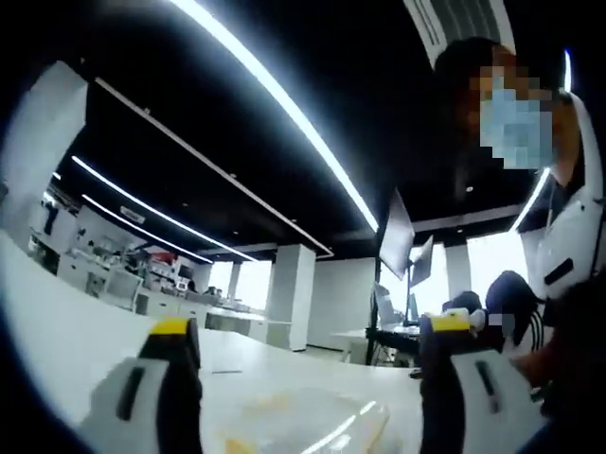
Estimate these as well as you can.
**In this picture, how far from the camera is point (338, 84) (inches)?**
60.6in.

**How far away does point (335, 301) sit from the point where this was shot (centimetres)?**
482.6cm.

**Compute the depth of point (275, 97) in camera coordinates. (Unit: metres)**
1.472m.

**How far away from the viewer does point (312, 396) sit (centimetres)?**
33.6cm.

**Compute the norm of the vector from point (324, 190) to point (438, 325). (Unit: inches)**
120.2in.

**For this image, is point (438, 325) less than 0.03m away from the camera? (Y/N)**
N.

